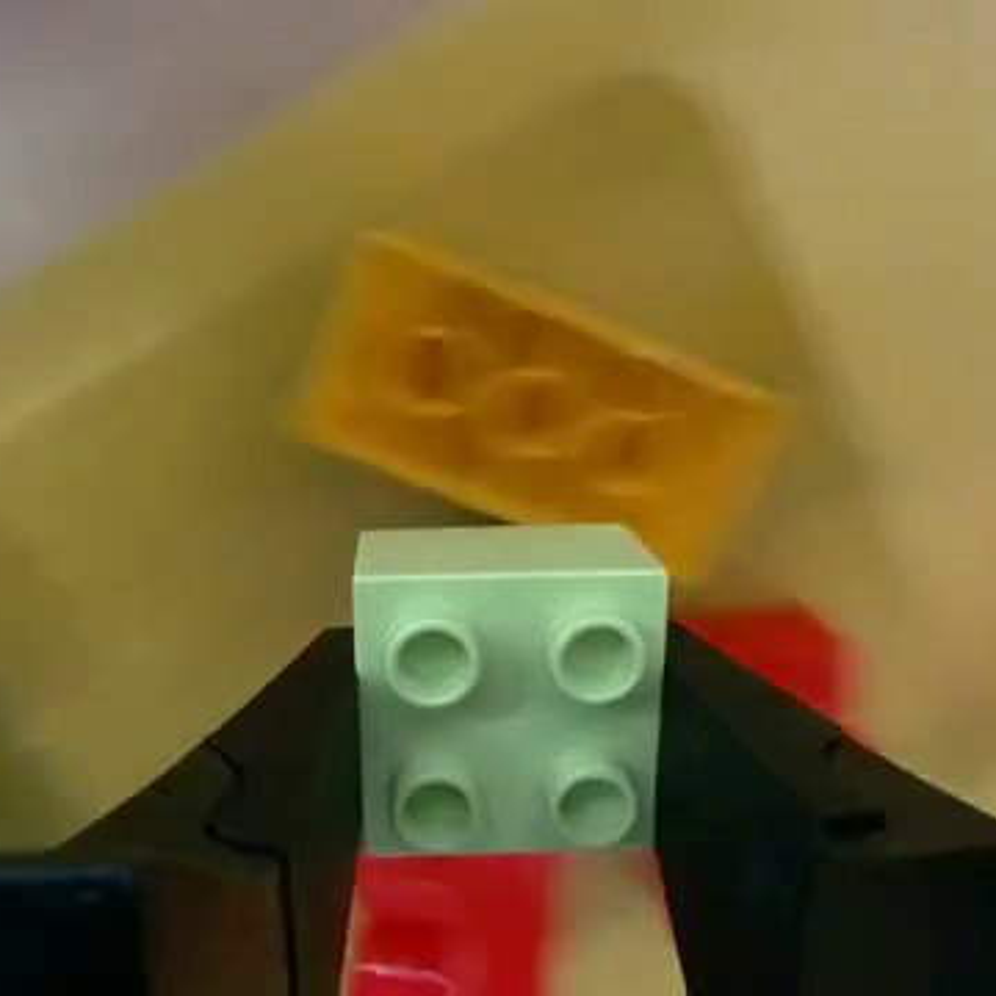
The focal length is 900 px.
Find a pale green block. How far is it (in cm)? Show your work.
Pixel: (513, 612)
Endpoints: (361, 691), (660, 686)
Size in the image = sqrt((660 - 361)**2 + (691 - 686)**2) = 299 px
Physical size ~ 3.0 cm
Depth = focal length * physical size / size in the image = 900 * 3.0 / 299 = 9.0 cm
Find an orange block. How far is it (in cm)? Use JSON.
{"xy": [524, 410], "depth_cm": 13.5}
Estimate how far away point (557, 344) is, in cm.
13.3
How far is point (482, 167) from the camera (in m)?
0.14
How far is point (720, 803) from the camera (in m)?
0.07
